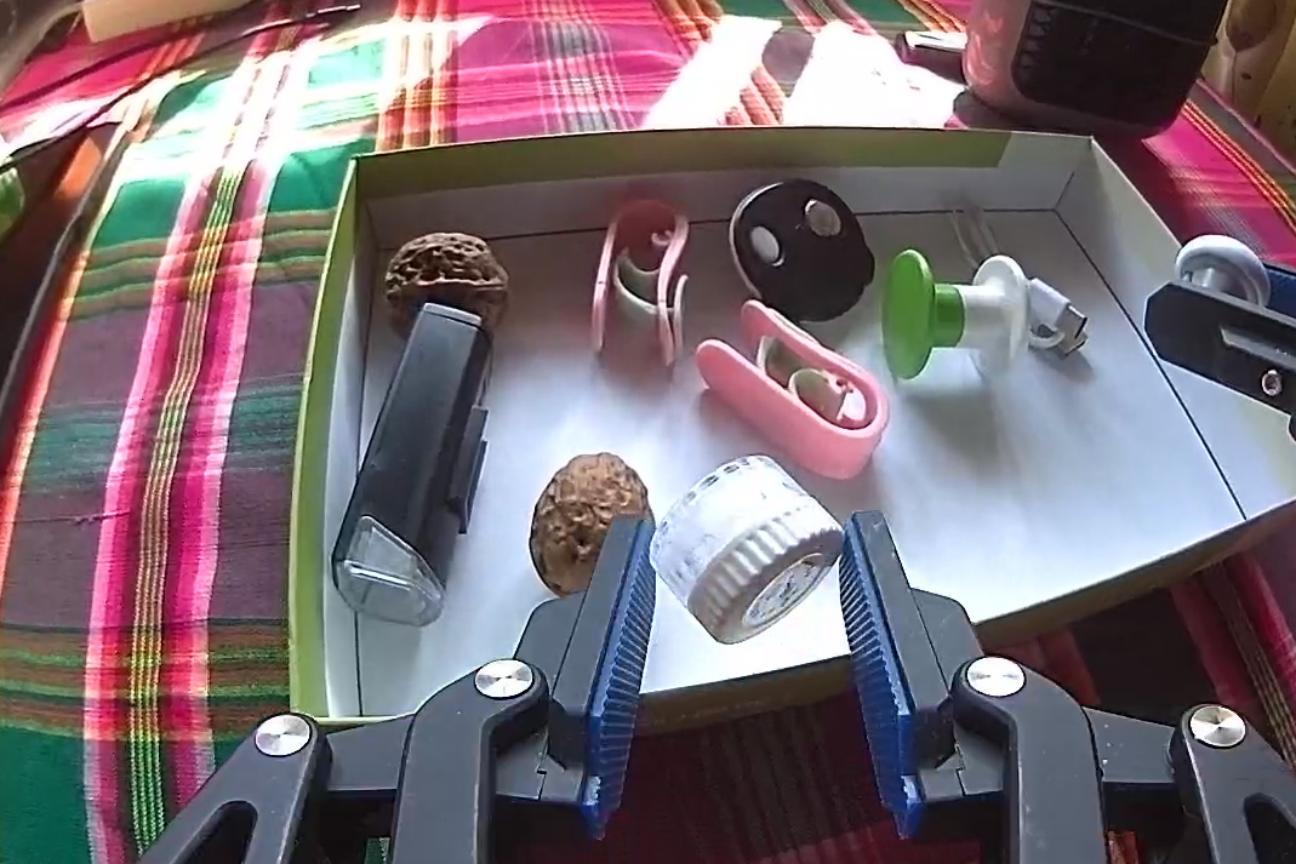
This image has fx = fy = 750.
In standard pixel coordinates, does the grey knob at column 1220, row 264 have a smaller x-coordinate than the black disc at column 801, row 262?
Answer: no
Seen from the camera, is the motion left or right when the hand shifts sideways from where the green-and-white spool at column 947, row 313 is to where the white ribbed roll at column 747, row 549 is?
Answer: left
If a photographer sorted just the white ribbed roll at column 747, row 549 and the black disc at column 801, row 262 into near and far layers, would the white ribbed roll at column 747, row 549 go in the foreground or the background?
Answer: the foreground
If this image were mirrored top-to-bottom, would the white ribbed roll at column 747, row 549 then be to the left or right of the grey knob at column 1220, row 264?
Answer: left
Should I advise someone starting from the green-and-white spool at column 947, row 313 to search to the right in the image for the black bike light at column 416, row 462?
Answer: no
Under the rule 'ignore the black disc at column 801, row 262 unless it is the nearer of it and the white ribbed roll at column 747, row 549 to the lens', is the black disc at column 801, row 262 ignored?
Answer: yes
